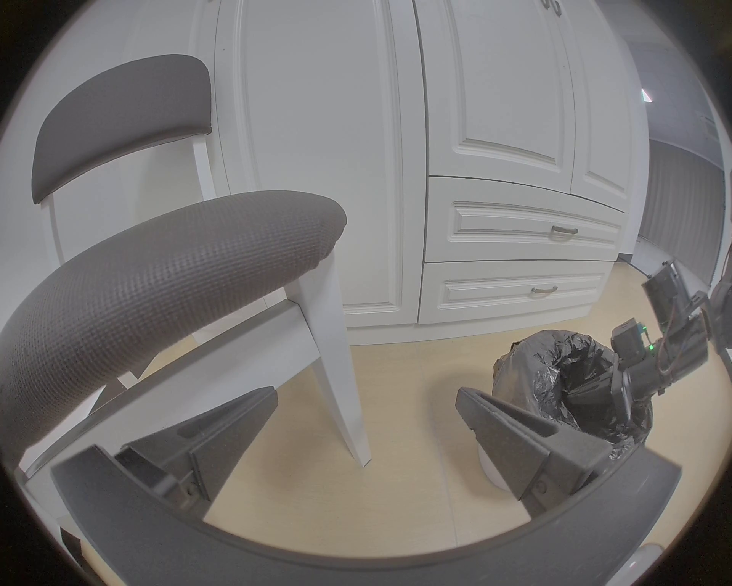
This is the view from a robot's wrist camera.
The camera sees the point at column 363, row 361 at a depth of 0.53 metres.
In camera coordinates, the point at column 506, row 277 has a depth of 0.46 metres.
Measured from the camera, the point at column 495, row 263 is 0.43 metres away.
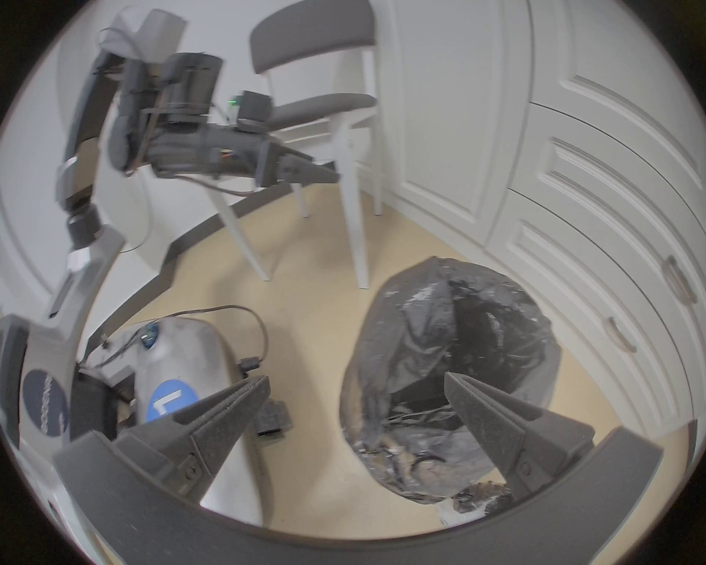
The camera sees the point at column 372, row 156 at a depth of 0.57 metres.
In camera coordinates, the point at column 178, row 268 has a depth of 0.78 metres.
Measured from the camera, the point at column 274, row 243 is 0.74 metres away.
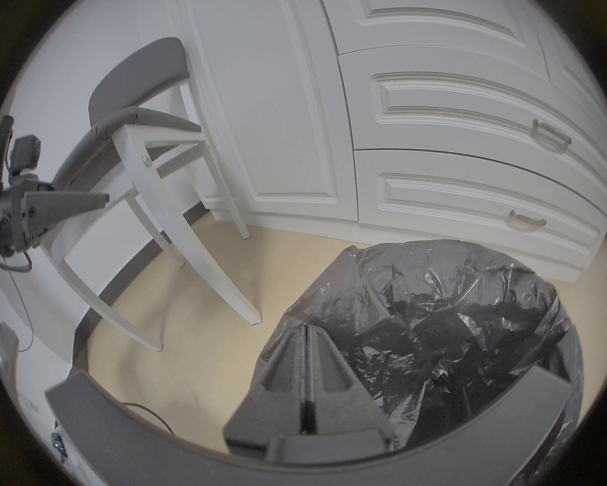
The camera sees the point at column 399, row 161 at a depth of 0.27 metres.
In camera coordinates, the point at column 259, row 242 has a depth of 0.60 metres.
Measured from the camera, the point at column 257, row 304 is 0.40 metres away.
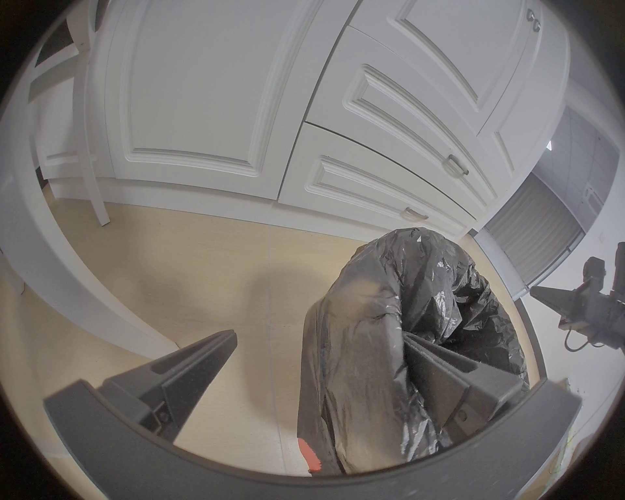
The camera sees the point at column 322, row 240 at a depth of 0.47 metres.
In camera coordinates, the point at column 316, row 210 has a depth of 0.41 metres.
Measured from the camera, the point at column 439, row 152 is 0.31 metres away.
